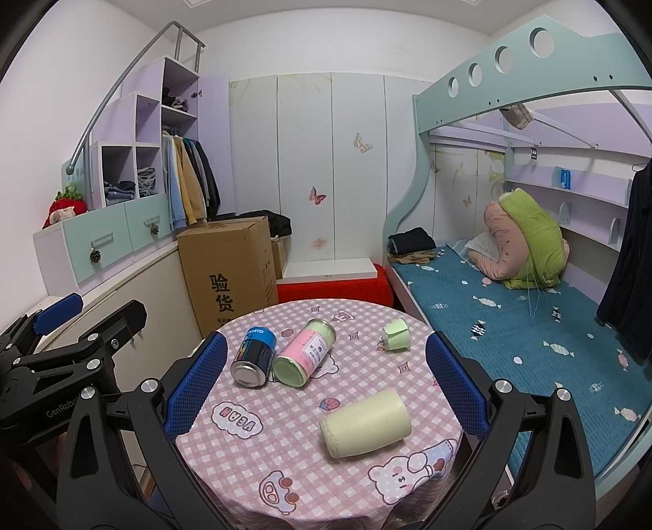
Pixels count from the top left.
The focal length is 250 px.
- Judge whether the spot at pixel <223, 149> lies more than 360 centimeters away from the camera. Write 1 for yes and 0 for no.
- 0
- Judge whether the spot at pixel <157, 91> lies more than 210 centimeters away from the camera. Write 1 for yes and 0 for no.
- 0
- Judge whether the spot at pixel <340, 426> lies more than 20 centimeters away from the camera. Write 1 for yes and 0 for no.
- 1
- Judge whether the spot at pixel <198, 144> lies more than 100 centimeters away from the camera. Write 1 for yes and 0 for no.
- 1
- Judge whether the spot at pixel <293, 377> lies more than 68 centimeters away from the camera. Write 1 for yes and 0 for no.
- 0
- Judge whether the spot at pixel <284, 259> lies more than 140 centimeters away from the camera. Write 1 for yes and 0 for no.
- 1
